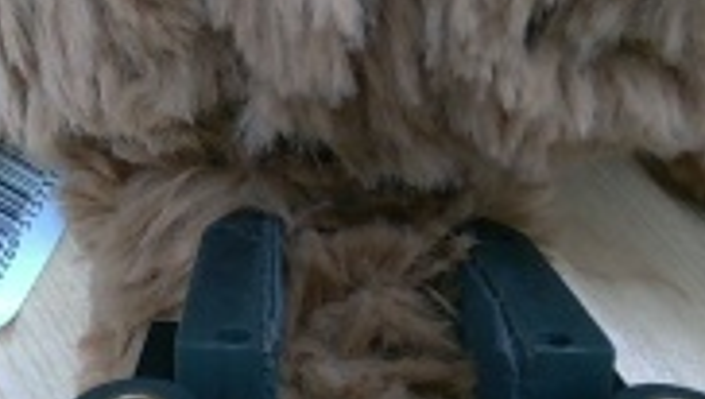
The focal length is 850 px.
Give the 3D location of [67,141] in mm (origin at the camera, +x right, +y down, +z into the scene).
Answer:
(-33, -7, 96)

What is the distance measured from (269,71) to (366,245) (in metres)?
0.023

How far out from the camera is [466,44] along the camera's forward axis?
0.087m

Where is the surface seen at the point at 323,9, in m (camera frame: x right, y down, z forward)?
(-0.003, -0.019, 0.085)

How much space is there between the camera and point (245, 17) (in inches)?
3.46

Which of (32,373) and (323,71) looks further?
(32,373)

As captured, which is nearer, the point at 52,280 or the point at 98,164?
the point at 98,164

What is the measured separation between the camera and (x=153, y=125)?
94 mm

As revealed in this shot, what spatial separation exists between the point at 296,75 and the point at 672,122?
4.0cm

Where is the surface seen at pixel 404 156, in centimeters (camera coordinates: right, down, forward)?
(0.6, -0.5, 9.6)

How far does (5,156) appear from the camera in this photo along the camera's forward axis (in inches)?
5.71

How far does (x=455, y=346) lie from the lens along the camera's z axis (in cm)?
9.4

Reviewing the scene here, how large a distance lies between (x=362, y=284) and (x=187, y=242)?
0.022m

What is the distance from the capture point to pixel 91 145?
98 mm

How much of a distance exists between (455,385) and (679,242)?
8.5 centimetres

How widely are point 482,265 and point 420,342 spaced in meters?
0.011

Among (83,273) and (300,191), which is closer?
(300,191)

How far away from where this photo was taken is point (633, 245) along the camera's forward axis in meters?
0.157

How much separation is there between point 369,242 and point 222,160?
2.0 cm

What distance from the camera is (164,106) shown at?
0.093 meters

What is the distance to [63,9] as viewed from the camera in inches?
3.56
